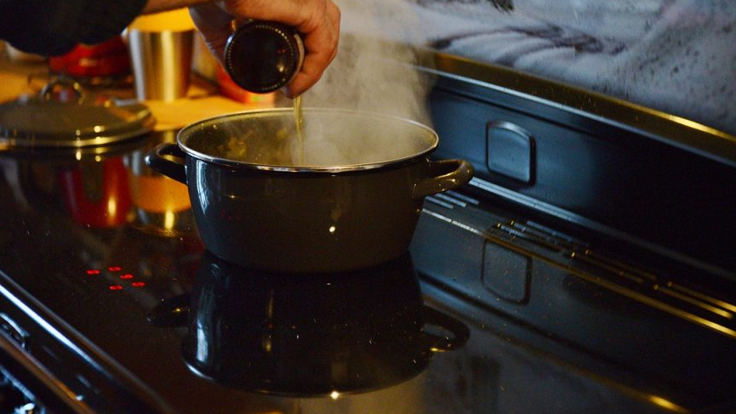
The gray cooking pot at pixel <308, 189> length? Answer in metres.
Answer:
About 0.30 m, I think.
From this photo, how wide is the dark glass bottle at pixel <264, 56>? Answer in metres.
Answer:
Around 0.07 m, I'd say.
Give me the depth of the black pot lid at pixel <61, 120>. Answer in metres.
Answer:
The depth is 1.99 m.
